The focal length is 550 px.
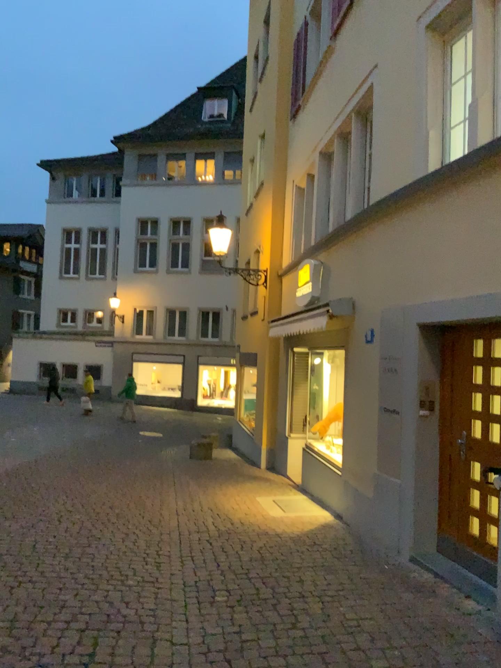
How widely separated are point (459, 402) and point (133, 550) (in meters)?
2.99

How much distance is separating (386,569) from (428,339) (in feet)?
6.46

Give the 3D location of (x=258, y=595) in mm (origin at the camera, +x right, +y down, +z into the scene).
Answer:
(61, 1846, 3816)

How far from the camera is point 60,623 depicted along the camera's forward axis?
10.5 ft

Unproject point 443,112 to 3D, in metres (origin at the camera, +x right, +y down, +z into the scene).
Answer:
(1.67, -1.84, 4.76)

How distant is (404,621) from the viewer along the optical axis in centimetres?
344

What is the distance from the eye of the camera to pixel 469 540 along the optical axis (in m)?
4.45

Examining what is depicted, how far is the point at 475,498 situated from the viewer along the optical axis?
443 cm

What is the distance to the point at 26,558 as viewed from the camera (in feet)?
13.6

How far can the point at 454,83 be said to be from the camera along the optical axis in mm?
4676

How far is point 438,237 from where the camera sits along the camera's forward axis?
4.57 metres

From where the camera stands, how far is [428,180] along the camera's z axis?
4.68m

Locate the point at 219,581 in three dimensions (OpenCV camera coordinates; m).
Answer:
(-0.22, 1.86, 4.04)

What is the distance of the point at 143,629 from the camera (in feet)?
10.6
